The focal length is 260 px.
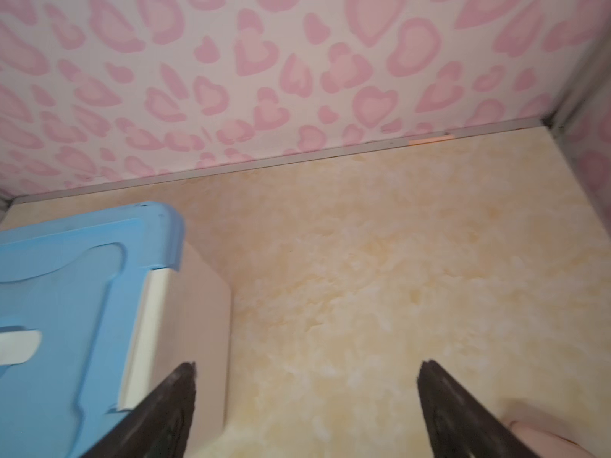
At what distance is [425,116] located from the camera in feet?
1.444

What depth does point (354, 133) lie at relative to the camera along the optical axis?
1.552 ft

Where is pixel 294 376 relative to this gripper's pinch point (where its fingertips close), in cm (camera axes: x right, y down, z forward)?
(-1.3, 12.0, 22.2)

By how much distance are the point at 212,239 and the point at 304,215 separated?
0.533 ft

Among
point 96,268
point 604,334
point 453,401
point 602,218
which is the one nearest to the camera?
point 453,401

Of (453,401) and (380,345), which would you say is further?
(380,345)

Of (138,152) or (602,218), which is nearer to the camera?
(602,218)

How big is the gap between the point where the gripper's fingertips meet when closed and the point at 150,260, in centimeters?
18.6

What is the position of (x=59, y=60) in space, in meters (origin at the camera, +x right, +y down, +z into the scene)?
(-0.359, -0.231, 0.375)

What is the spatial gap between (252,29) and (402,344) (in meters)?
0.422

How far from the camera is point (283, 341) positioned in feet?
1.105

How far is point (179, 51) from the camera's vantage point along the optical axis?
0.363 m

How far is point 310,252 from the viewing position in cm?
38.6

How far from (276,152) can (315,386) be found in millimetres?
387

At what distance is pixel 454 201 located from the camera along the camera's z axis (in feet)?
1.247

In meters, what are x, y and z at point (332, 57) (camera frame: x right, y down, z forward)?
(0.039, -0.228, 0.366)

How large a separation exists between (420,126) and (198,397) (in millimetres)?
498

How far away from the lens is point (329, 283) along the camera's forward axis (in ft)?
1.180

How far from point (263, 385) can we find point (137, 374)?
173mm

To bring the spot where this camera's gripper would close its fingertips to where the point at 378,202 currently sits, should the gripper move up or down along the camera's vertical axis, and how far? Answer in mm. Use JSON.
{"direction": "up", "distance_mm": 90}

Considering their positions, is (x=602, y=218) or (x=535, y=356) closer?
(x=535, y=356)

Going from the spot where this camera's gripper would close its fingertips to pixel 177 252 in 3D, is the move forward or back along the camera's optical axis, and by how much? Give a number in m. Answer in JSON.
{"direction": "forward", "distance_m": 0.138}

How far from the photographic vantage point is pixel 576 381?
0.264 metres

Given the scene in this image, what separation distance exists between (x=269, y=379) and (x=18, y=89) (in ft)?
1.875

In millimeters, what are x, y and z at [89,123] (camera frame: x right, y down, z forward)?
(-390, -178, 463)

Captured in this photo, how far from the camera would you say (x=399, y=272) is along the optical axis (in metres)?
0.350

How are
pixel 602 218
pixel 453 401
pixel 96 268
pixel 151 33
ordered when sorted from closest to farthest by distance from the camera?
pixel 453 401 → pixel 96 268 → pixel 151 33 → pixel 602 218
